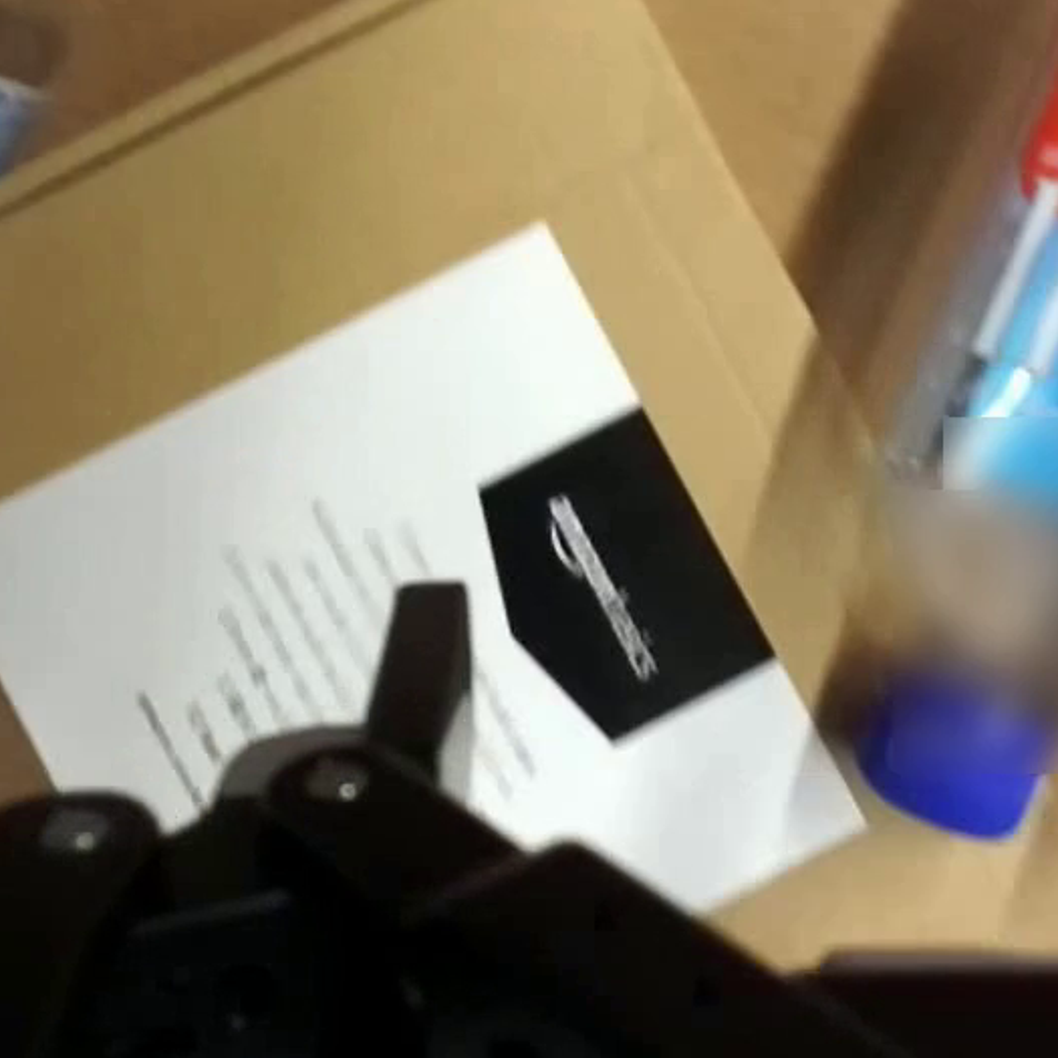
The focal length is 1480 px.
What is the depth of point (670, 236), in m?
0.284
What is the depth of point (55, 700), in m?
0.282
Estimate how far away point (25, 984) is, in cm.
9.2
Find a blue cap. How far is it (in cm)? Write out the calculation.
Pixel: (958, 750)
Edge pixels: (873, 715), (1034, 788)
Size in the image = sqrt((1034 - 873)^2 + (788 - 715)^2) = 177 px
Real size: about 3.1 cm
Distance from the camera = focal length * real size / size in the image = 1480 * 3.1 / 177 = 25.9 cm
